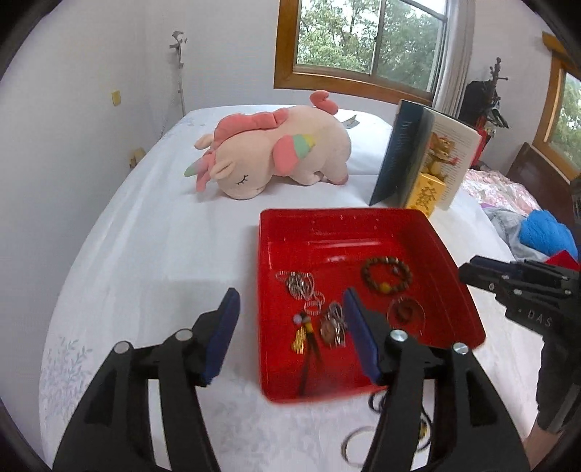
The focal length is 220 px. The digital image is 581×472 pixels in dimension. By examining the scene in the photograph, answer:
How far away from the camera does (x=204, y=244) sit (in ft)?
1.076

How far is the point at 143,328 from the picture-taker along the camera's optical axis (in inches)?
8.87

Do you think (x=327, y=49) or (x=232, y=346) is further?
(x=327, y=49)

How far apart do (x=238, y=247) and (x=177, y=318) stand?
0.452ft

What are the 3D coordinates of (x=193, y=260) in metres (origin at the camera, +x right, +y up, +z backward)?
(-0.145, -0.032, -0.305)

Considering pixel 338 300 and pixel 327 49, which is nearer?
pixel 338 300

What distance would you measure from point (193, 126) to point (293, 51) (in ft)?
3.759

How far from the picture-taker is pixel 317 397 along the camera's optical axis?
0.140m

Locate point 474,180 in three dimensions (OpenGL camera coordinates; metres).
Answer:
(1.512, 0.479, -1.338)

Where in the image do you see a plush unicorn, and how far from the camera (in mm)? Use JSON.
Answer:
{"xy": [283, 153], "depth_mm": 333}

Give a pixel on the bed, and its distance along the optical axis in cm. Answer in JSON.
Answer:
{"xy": [153, 254], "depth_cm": 30.6}

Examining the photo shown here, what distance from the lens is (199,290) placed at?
273 mm

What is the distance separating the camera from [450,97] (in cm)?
132.1

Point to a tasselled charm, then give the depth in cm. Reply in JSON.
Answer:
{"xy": [299, 340], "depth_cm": 23.3}

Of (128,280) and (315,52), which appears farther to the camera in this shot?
(315,52)

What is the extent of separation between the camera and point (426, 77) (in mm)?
1436

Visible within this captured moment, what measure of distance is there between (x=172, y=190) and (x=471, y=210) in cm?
73.5

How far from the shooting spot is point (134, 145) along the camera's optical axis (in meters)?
1.147

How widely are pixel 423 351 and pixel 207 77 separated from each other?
1.831 meters

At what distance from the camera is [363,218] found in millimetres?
315

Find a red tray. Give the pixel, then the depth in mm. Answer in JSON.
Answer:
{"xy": [363, 225], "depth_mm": 325}
